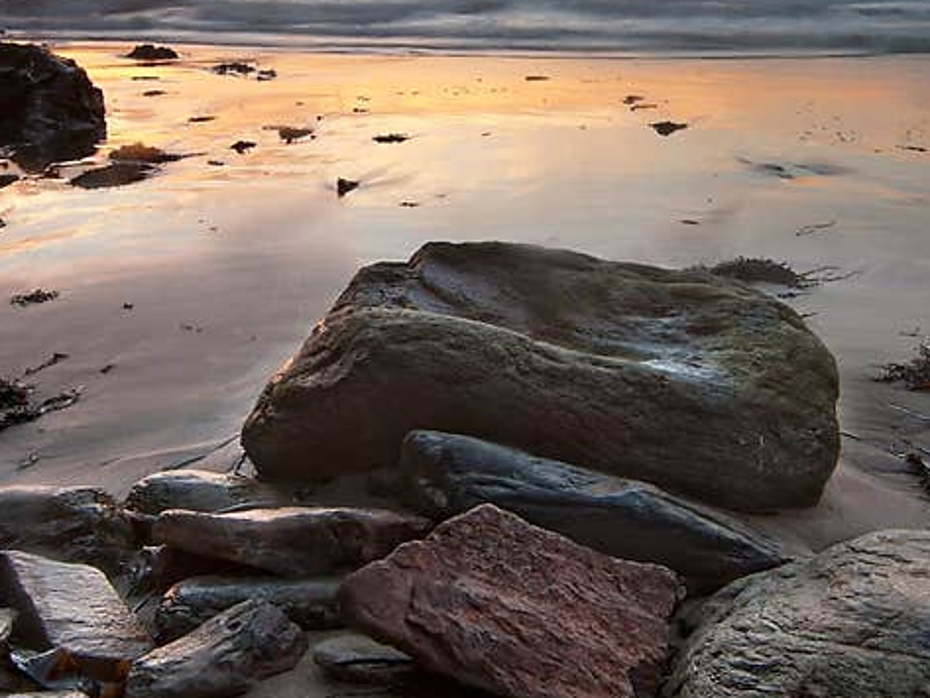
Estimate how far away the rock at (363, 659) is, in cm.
261.5
